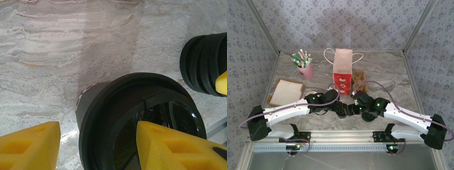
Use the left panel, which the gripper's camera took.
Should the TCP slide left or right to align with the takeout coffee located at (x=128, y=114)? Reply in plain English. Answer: Compared with the jaws, the takeout coffee located at (x=128, y=114) is off to the right.
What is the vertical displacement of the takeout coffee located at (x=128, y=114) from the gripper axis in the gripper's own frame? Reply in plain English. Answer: From the hand camera's perspective, the takeout coffee located at (x=128, y=114) is offset from the gripper centerline by 0.4 in up.
